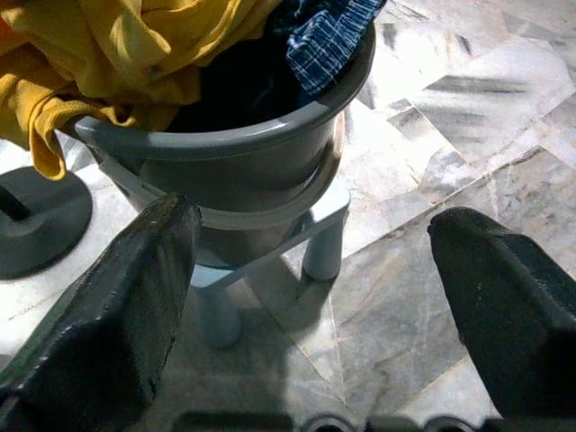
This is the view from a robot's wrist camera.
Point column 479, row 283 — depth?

~79 millimetres

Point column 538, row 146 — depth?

~960 millimetres

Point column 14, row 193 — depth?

~821 millimetres

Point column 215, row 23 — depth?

~230 millimetres

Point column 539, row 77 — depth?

~1085 millimetres

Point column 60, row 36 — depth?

~204 millimetres

